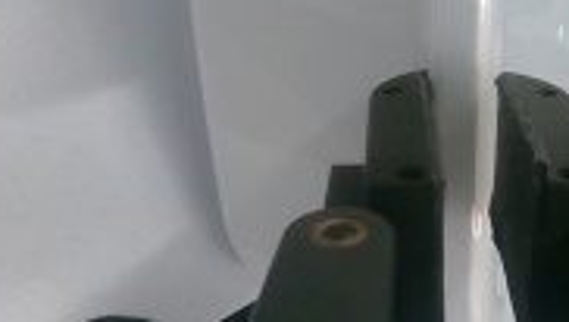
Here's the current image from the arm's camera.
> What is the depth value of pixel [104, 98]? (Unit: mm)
I'd say 145 millimeters.
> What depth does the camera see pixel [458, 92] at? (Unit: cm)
Close to 10.8 centimeters.
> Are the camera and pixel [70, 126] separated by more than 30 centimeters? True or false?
False.
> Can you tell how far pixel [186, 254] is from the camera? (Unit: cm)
15.2 centimeters from the camera.
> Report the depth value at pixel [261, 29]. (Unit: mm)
Pixel [261, 29] sits about 134 millimeters away.
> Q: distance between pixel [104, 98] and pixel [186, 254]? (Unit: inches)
Close to 1.4 inches.
